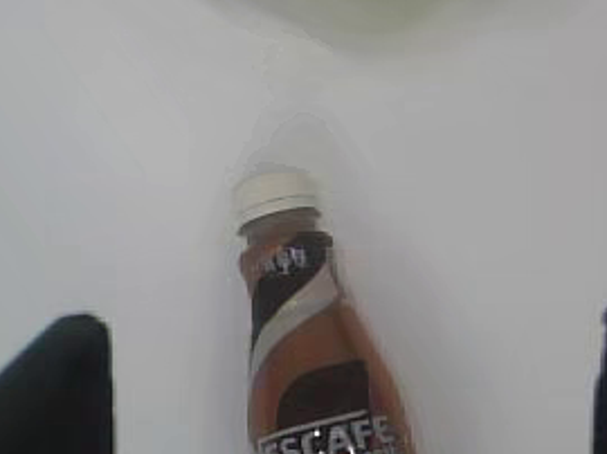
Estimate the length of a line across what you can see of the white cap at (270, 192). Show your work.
Physical size ≈ 3.1 cm
Endpoints: (235, 203), (313, 181)
Size in the image = sqrt((313 - 235)^2 + (203 - 181)^2) = 81 px
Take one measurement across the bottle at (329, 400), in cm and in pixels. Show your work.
Physical size ≈ 5.3 cm
Endpoints: (249, 418), (394, 386)
Size in the image = sqrt((394 - 249)^2 + (418 - 386)^2) = 148 px
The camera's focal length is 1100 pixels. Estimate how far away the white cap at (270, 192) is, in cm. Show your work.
Distance = focal length * physical size / size in the image = 1100 * 3.1 / 81 = 42.1 cm
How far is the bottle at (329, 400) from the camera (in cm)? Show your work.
Distance = focal length * physical size / size in the image = 1100 * 5.3 / 148 = 39.4 cm
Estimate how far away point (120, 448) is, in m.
0.43
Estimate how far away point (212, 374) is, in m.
0.44
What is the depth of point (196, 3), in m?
0.47
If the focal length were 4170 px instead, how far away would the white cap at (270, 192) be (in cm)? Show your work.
Distance = focal length * physical size / size in the image = 4170 * 3.1 / 81 = 159.6 cm
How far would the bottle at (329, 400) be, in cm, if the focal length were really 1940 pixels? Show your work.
Distance = focal length * physical size / size in the image = 1940 * 5.3 / 148 = 69.5 cm
